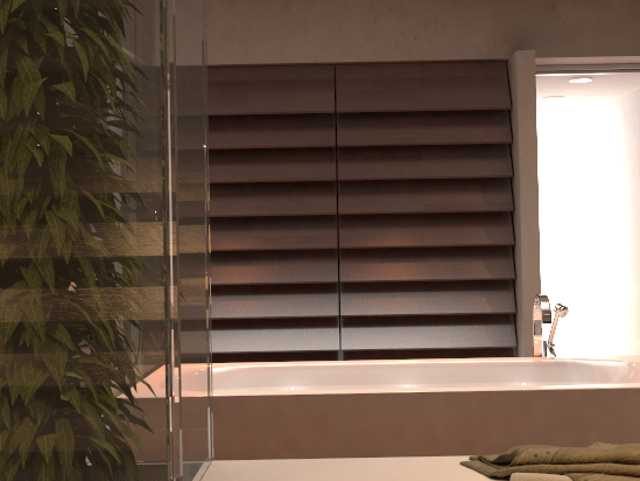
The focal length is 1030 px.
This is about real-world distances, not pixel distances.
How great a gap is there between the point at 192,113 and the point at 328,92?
421 centimetres

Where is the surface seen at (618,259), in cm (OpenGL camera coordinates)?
(176, -11, -607)

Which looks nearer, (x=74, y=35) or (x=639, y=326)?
(x=74, y=35)

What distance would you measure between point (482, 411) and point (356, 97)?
282cm

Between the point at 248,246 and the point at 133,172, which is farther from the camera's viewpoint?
the point at 248,246

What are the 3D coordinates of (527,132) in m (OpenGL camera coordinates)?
(1.12, 0.58, -5.55)

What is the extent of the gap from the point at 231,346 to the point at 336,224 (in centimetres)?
89

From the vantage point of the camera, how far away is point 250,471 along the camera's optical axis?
175cm

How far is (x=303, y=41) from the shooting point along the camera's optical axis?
19.1 feet

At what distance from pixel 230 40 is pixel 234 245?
3.82 ft

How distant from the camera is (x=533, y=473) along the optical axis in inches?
62.9

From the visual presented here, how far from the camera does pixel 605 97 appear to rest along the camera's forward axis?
239 inches

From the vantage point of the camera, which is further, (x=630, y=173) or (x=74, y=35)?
(x=630, y=173)

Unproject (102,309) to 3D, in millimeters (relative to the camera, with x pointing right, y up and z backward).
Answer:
(-312, -99, -1490)

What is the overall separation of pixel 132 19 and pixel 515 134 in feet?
14.4

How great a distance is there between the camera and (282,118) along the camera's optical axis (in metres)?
5.85

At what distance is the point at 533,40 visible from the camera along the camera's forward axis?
5.80 metres

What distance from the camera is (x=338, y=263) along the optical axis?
19.4ft

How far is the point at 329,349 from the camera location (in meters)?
5.75

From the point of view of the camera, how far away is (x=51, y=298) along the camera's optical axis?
1.49m

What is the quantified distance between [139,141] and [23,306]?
29cm
